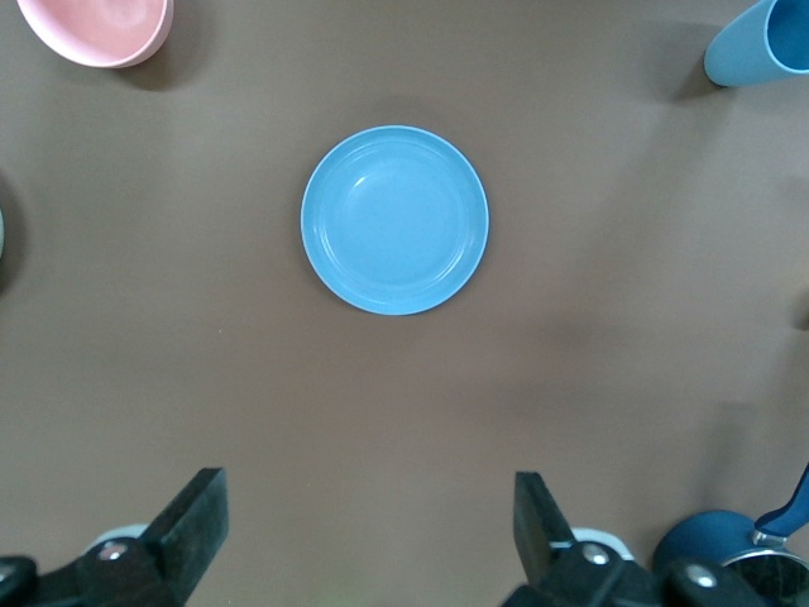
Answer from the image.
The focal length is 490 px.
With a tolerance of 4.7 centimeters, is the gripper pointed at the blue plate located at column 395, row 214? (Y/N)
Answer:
N.
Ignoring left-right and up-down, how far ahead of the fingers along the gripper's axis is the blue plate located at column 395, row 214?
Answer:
15.2 inches from the fingertips.
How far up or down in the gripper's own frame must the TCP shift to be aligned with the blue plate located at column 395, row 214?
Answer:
The gripper should go 4.5 inches up.
